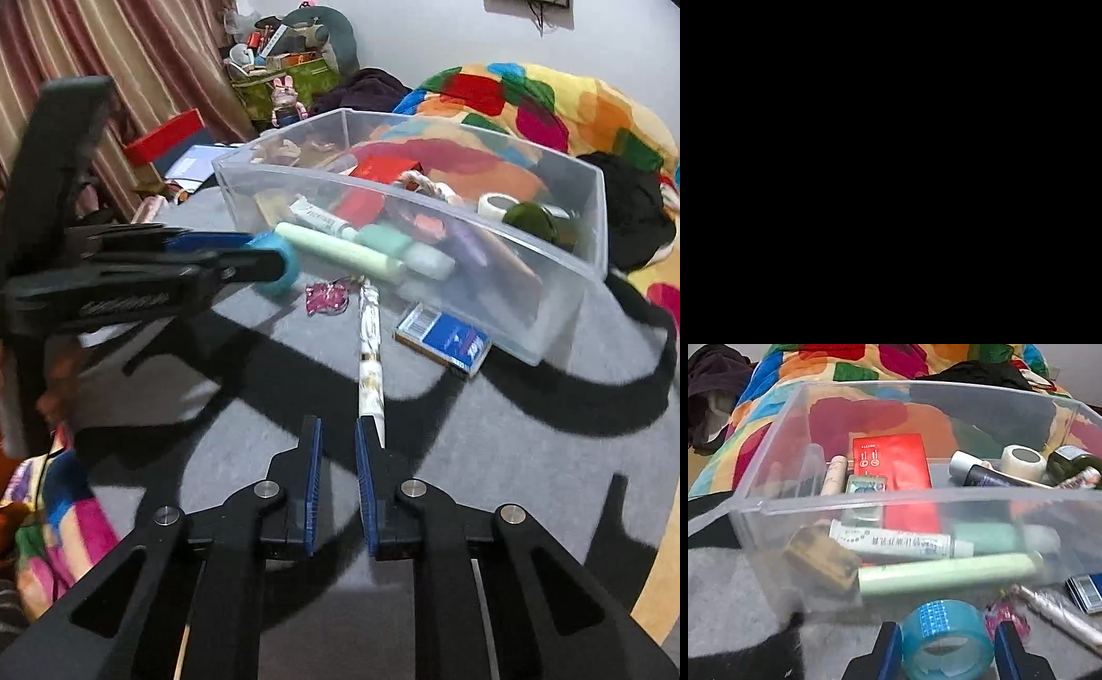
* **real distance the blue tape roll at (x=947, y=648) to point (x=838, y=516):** 6.8 cm
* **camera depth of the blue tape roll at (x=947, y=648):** 11.7 cm
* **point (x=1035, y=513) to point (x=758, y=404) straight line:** 61.9 cm
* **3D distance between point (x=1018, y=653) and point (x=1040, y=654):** 6.6 cm
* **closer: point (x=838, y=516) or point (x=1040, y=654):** point (x=838, y=516)
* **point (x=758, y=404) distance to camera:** 58.1 cm
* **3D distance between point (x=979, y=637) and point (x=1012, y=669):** 3.1 cm
